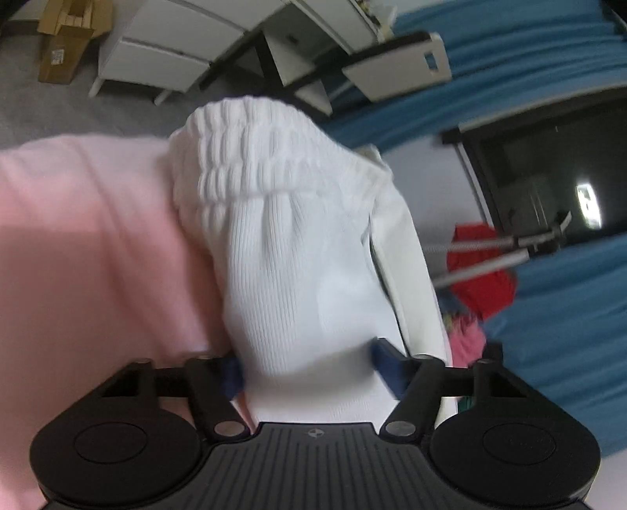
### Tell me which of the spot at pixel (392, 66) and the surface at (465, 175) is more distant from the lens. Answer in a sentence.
The surface at (465, 175) is the farther one.

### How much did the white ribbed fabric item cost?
Can't tell from a photo

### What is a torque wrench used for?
It tightens a bolt or nut to a specific torque.

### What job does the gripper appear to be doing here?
Handling a white garment

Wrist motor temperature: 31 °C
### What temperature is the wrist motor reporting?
31 °C

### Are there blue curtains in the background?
Yes

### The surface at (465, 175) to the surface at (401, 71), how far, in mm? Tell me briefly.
~766 millimeters

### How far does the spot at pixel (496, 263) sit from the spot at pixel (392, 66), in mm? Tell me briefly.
roughly 812 millimeters

